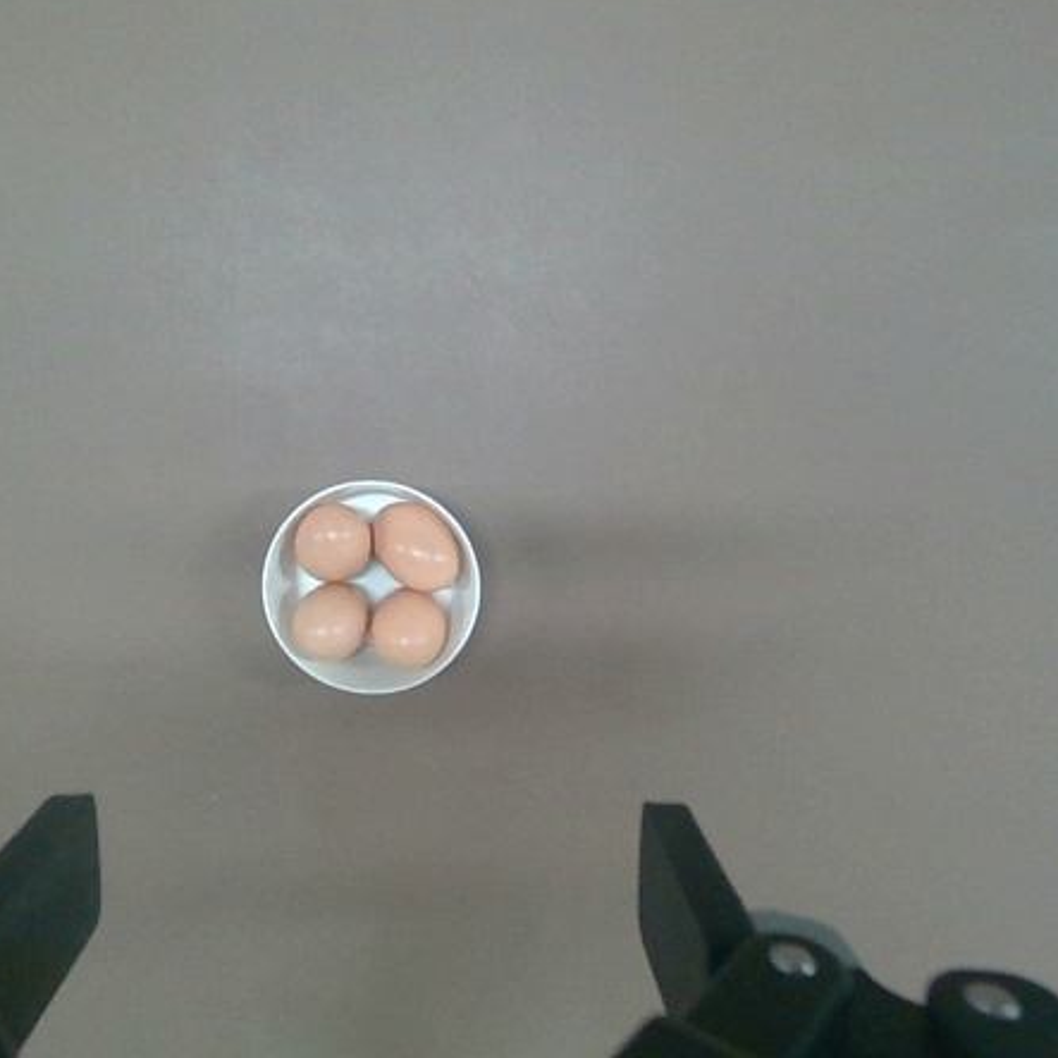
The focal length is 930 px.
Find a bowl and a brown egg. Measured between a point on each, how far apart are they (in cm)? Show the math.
Bowl: at (361, 674), depth ≈ 51.7 cm
Brown egg: at (414, 543), depth ≈ 50.5 cm
Offset in the image plane ≈ 8.0 cm
Depth offset = 51.7 − 50.5 = 1.2 cm
Total distance = √(offset in the image plane² + depth offset²) = √(8.0² + 1.2²) = 8.1 cm
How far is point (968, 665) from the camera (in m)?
0.561
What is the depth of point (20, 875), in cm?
12.3
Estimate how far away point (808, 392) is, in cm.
54.1
